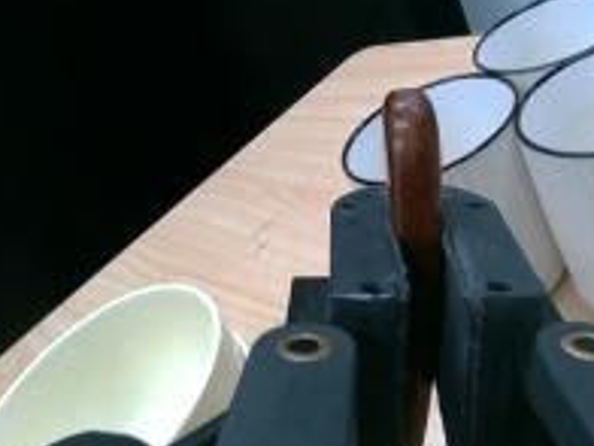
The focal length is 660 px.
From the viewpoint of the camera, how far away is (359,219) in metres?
0.10

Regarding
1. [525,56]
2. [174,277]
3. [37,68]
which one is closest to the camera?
[525,56]

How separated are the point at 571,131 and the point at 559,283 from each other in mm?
76

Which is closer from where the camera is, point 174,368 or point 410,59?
point 174,368

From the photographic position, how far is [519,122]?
0.26 m

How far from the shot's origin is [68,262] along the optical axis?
1371 millimetres

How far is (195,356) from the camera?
0.31 m

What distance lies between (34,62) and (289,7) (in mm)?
627

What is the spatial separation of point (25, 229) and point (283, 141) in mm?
862

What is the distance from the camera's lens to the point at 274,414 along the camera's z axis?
0.202 feet

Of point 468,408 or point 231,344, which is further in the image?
point 231,344

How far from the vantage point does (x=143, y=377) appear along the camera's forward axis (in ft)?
1.05

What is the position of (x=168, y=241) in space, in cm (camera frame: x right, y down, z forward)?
(-10.7, 1.5, 57.0)

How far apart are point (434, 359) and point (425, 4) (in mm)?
1645

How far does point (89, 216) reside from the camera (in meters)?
1.39

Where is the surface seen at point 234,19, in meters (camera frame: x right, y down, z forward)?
(-0.142, -0.477, 1.543)

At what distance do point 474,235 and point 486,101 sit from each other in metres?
0.23

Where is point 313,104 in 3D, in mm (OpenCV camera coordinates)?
(18, -120, 664)

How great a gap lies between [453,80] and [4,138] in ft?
3.74

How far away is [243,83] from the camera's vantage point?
5.234ft

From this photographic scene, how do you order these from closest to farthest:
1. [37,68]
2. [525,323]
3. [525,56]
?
[525,323] < [525,56] < [37,68]

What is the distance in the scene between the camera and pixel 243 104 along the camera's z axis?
1612mm

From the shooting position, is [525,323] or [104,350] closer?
[525,323]
